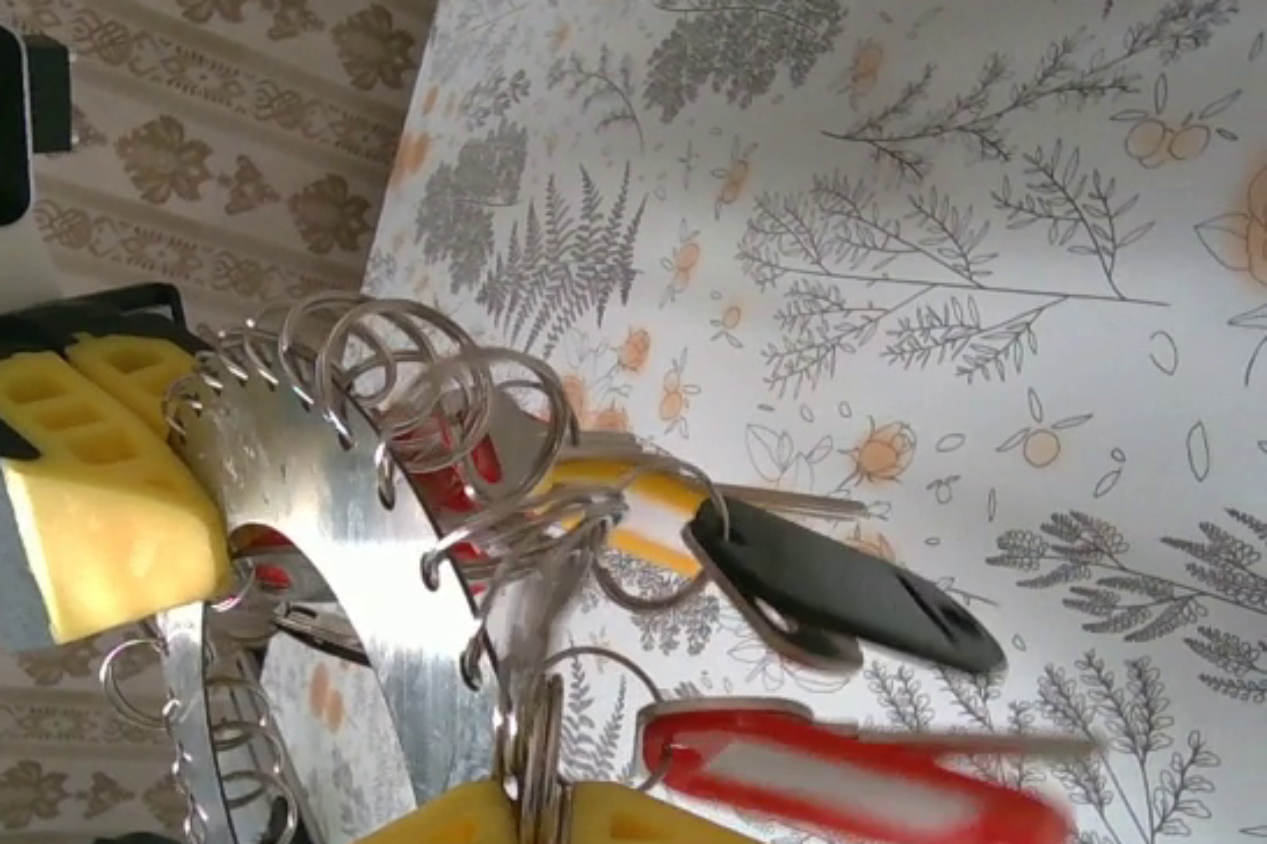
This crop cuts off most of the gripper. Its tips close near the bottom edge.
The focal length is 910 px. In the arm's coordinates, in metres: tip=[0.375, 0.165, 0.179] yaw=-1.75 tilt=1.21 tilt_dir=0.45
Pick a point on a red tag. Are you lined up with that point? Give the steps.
Red tag: at (743, 757)
Spot straight below the gripper: (1251, 839)
Error right in the image ≈ 0.003 m
Error up in the image ≈ 0.009 m
Image right, in the arm's axes = (cos(yaw), sin(yaw)) = (cos(-1.75), sin(-1.75)) = (-0.178, -0.984)
Image up, in the arm's axes = (-sin(yaw), cos(yaw)) = (0.984, -0.178)
Move = error right * image right + error up * image up = 0.003 * (-0.178, -0.984) + 0.009 * (0.984, -0.178) = (0.008, -0.005) m
New position = tip + move = (0.375, 0.165) + (0.008, -0.005) = (0.383, 0.160) m
Distance to move = sqrt(0.008^2 + (-0.005)^2) = 0.009 m
Lined up (within 0.02 m)? 0.009 < 0.02, so yes
